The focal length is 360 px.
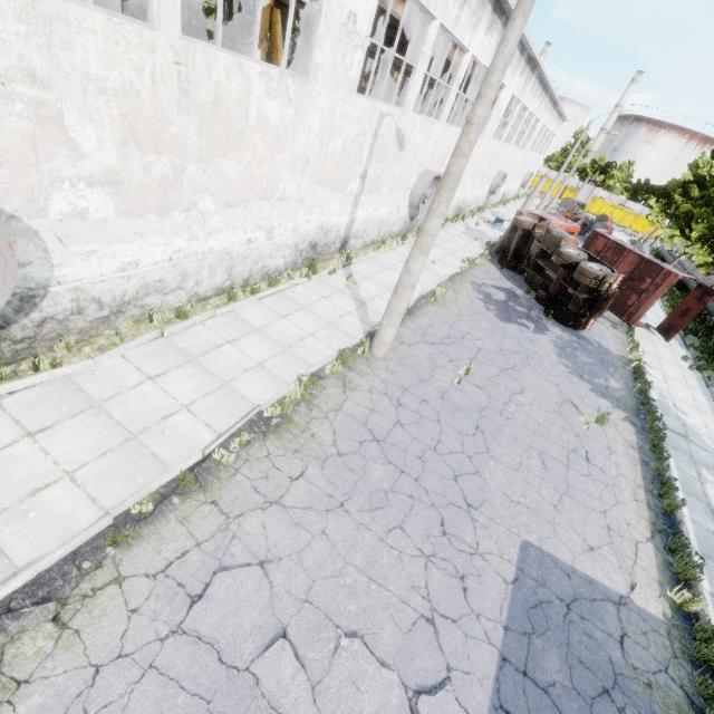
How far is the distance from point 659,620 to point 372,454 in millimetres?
5820

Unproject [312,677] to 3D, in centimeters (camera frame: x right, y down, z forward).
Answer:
(-54, 394, 439)

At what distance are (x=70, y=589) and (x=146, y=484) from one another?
4.68 feet

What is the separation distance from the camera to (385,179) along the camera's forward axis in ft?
47.8

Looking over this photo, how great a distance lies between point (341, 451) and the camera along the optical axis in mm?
7164

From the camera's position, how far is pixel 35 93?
4.87 meters

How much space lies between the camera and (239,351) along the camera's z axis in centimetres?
852

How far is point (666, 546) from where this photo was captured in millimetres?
7785

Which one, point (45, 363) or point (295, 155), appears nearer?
point (45, 363)

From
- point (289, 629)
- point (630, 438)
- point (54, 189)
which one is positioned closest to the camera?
point (289, 629)

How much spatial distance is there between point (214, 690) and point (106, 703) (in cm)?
107

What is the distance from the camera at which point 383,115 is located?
1204 cm

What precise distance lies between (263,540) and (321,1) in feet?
36.2

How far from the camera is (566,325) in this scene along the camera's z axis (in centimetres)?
1619

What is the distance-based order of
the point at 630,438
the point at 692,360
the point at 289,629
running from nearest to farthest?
the point at 289,629, the point at 630,438, the point at 692,360

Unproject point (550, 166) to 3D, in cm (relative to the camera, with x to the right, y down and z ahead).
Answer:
(3897, -3830, 7188)

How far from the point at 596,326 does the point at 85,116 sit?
66.1ft

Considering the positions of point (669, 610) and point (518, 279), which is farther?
point (518, 279)

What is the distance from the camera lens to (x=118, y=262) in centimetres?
712

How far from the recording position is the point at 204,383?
294 inches

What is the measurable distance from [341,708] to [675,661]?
5.71m

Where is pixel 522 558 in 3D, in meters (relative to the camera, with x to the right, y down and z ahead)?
(3.02, 3.67, 6.51)

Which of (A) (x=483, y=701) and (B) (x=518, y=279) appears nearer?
(A) (x=483, y=701)
